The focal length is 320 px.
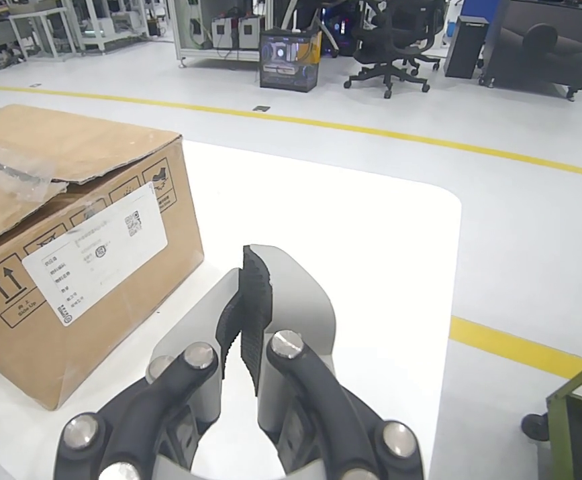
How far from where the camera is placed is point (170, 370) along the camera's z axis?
0.08 meters

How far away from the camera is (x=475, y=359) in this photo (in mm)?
1045

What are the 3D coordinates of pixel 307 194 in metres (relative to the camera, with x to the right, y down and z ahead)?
(0.018, -0.070, 0.537)

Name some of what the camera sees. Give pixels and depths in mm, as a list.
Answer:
- white label (94,253): 246 mm

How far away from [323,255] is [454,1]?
5.60 m

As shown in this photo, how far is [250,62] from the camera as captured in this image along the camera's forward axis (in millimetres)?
3715

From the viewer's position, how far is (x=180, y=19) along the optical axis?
342.5 centimetres

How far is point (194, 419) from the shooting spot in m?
0.08

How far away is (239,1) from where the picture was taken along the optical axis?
3.58 metres

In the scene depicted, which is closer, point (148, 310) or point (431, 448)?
point (431, 448)

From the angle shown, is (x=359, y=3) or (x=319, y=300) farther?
(x=359, y=3)

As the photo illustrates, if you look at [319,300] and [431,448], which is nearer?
[319,300]

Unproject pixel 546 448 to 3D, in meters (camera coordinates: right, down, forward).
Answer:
(0.687, 0.553, 0.850)

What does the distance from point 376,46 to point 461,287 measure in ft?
8.24

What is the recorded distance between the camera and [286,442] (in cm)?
8.4

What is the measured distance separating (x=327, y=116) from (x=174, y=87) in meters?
1.56

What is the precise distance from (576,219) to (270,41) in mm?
2564

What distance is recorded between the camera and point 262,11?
369.8 centimetres
